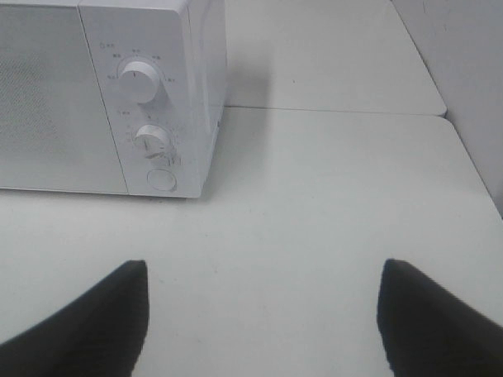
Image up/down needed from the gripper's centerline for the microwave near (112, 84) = up
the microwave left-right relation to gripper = left
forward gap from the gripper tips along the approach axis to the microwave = 334 millimeters
